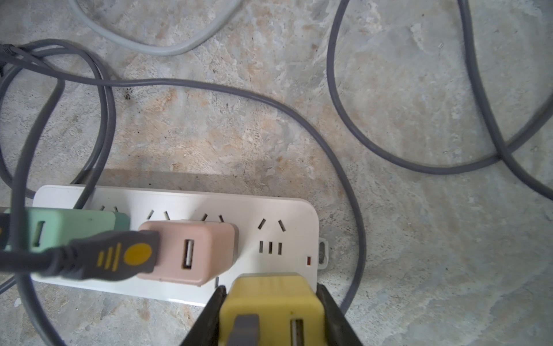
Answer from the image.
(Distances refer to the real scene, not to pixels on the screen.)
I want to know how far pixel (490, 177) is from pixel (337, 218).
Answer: 11.1 centimetres
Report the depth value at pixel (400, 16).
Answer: Pixel (400, 16) sits about 15.7 centimetres away.
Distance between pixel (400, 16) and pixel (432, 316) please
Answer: Around 21.6 centimetres, point to point.
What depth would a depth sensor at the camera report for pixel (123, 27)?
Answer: Its depth is about 19.4 centimetres.
